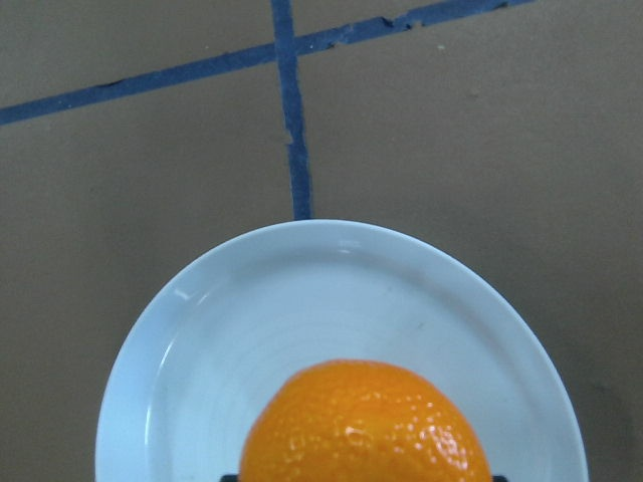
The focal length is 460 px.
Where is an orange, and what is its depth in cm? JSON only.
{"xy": [349, 421], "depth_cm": 15.3}
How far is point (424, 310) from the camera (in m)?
0.187
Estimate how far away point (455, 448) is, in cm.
15.3
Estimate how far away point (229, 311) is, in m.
0.206
